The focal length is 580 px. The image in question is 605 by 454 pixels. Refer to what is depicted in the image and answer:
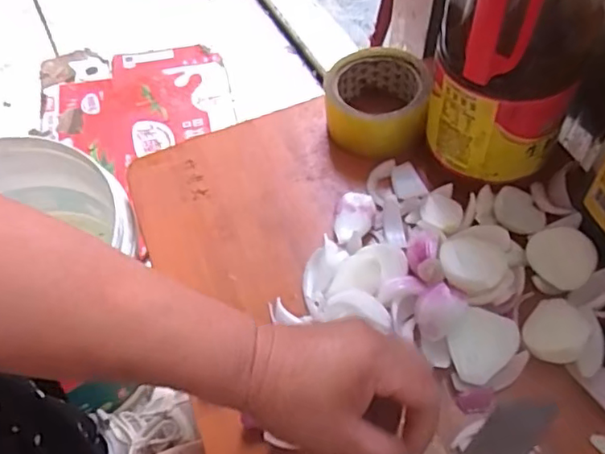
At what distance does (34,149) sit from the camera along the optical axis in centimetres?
60.7

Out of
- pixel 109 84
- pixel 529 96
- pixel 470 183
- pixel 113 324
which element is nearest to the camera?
pixel 113 324

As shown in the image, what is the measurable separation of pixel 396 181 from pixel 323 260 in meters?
0.109

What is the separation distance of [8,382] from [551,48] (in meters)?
0.406

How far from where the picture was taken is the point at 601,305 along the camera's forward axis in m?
0.436

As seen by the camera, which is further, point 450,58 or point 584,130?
point 584,130

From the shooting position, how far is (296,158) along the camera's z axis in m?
0.560

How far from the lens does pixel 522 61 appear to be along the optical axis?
0.399 meters

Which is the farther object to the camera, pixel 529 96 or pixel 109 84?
pixel 109 84

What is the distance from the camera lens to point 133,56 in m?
1.045

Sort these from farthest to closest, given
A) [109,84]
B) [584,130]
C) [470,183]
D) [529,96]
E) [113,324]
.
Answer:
[109,84] > [584,130] > [470,183] > [529,96] > [113,324]

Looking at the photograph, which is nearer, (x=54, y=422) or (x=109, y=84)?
(x=54, y=422)

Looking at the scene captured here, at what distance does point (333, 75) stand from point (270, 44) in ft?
1.798

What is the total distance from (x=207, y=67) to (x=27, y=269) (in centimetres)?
83.1

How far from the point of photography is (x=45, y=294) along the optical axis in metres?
0.268

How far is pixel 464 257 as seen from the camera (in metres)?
0.436

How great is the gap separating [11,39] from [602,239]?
1.051 m

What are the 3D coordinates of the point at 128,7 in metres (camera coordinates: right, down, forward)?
(-0.335, -0.422, 1.117)

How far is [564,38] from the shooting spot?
1.243ft

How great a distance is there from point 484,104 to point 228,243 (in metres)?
0.243

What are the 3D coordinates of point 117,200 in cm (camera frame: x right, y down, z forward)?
(-18.5, -2.6, 58.1)

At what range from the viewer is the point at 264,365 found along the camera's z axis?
310mm

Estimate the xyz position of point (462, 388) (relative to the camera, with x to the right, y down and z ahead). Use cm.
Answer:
(11.5, 11.6, 41.7)
